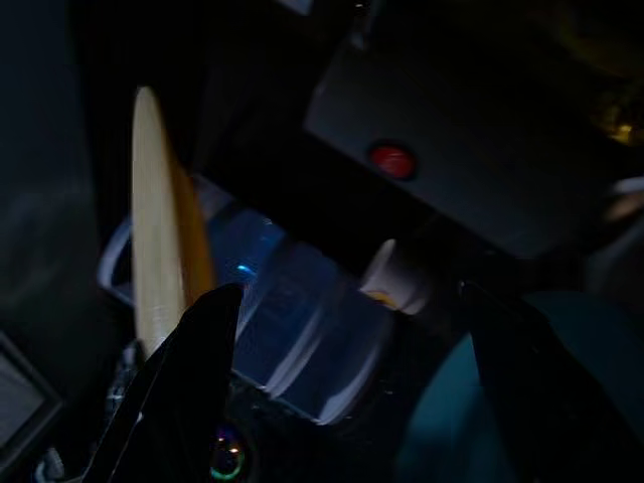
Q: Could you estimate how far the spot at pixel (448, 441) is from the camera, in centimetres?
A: Roughly 30.2 cm.
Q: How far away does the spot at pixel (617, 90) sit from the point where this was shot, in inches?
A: 11.7 in or so.
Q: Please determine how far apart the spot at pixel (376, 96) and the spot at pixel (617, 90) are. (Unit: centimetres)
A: I get 17.8 cm.
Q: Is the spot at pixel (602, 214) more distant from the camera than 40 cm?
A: No.
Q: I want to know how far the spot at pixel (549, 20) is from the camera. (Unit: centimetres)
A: That's 29.1 cm.
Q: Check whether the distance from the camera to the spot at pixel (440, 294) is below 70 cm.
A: Yes.
